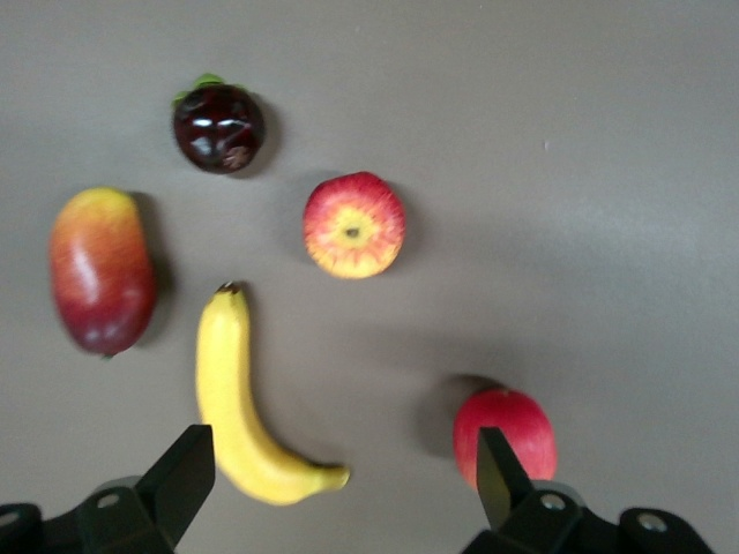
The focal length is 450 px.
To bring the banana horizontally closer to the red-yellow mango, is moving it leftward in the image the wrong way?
no
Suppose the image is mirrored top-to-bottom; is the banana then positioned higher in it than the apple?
yes
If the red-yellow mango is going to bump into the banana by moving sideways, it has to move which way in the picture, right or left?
right
